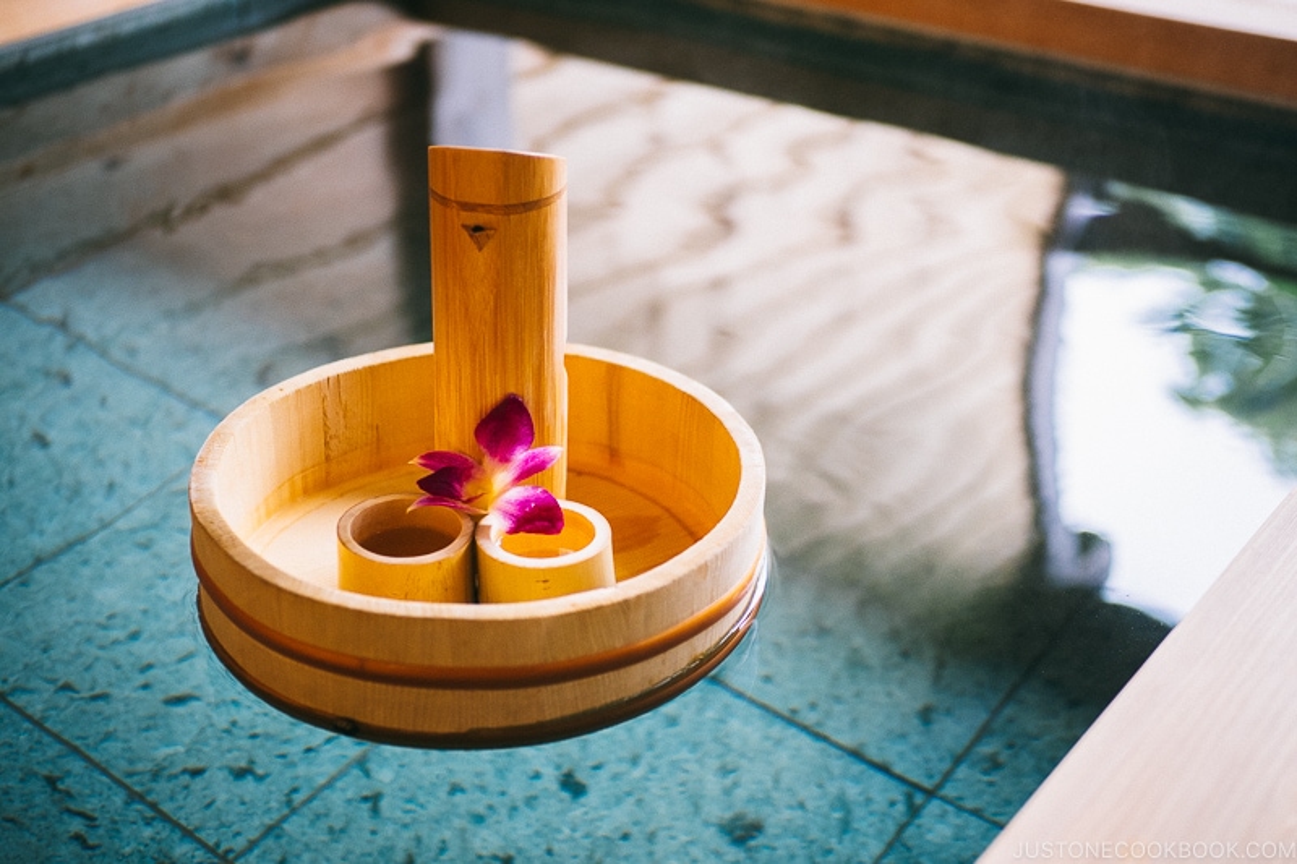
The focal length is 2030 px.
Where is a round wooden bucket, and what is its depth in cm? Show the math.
Location: (477, 650)
Opposite edges: (195, 563), (764, 548)
Size in the image = √((764 - 195)² + (563 - 548)²) = 569 px
Actual size ≈ 28.0 cm
Depth = focal length · actual size / size in the image = 2030 · 28.0 / 569 = 99.9 cm
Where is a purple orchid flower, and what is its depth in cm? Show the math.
Location: (496, 474)
Opposite edges: (412, 464), (553, 496)
Size in the image = √((553 - 412)² + (496 - 464)²) = 145 px
Actual size ≈ 7.4 cm
Depth = focal length · actual size / size in the image = 2030 · 7.4 / 145 = 103.6 cm
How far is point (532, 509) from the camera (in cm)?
100.3
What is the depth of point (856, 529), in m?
1.240
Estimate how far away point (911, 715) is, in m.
1.048
